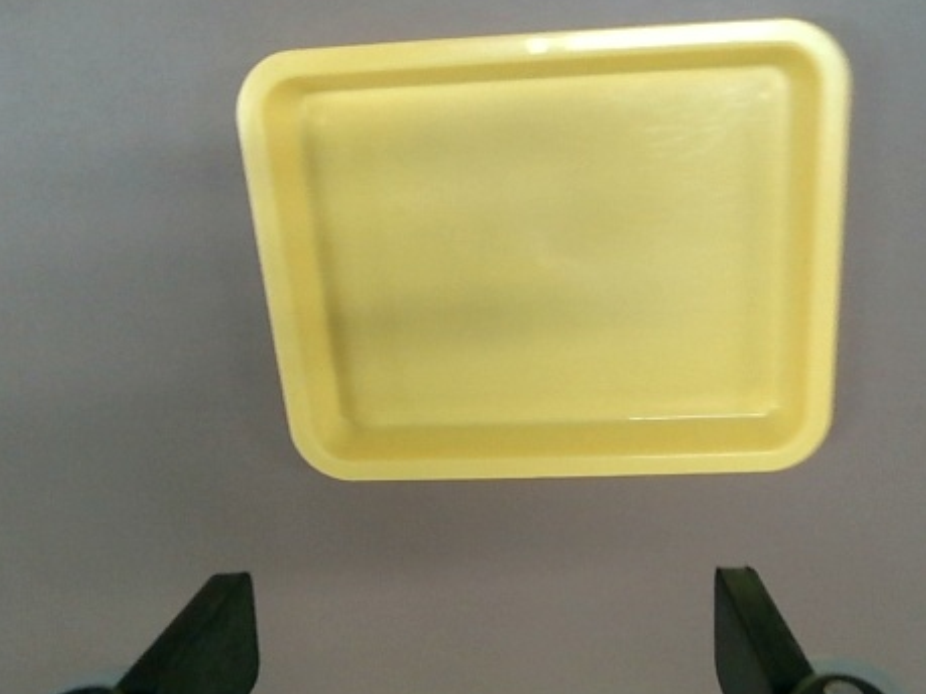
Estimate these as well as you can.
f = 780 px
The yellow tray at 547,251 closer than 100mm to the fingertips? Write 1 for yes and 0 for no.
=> 0
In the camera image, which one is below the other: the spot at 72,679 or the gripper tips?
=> the spot at 72,679
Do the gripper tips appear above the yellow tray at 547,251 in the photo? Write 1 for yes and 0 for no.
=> 0
